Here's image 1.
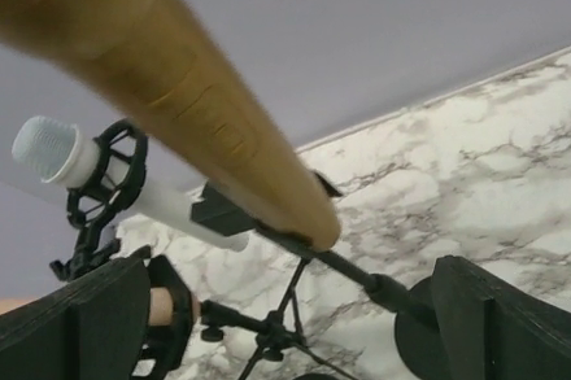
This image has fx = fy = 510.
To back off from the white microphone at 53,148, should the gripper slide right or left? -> right
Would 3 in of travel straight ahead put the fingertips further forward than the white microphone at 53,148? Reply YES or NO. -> NO.
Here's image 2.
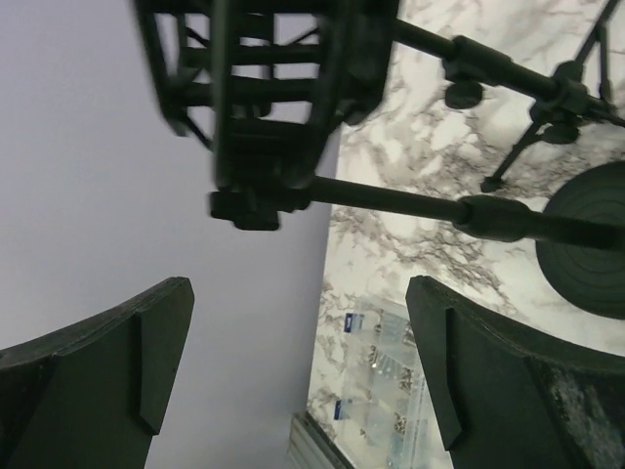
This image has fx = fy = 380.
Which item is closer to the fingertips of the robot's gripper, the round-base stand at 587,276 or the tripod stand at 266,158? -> tripod stand
